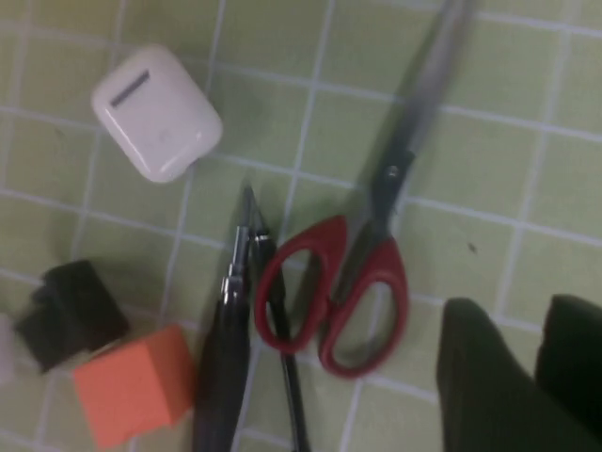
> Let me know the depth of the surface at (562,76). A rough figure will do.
224 mm
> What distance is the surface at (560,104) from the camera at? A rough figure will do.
225 mm
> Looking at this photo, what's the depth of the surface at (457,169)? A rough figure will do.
233 mm
